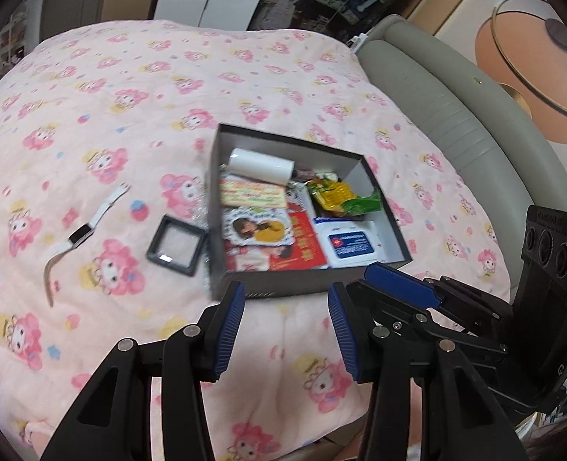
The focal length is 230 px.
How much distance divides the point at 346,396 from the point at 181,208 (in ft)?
1.237

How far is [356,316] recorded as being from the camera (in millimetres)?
87

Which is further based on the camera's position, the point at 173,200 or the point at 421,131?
the point at 421,131

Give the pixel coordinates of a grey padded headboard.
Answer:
(455, 108)

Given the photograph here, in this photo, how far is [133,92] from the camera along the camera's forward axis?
397mm

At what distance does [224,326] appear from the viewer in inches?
3.17

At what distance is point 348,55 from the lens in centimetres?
92.1

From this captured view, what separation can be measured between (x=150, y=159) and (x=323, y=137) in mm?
441

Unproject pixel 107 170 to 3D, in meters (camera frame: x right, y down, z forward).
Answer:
(-0.295, -0.100, 0.295)

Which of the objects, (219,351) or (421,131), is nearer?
(219,351)

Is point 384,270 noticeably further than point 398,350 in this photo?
Yes

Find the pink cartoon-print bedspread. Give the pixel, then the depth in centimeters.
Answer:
(135, 96), 39.3 centimeters

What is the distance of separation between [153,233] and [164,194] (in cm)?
6.9

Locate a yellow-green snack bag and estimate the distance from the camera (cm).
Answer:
[342,198], 37.2 cm

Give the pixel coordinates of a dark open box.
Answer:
(304, 284)

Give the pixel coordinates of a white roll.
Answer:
(261, 168)

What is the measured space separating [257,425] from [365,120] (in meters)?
0.805

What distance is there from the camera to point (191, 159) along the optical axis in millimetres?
376

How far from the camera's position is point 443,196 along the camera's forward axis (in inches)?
22.40

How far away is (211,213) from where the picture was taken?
29.4 cm

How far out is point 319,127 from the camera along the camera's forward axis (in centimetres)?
60.2

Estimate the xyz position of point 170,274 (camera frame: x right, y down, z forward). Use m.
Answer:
(-0.152, 0.059, 0.280)

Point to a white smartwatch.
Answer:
(85, 234)
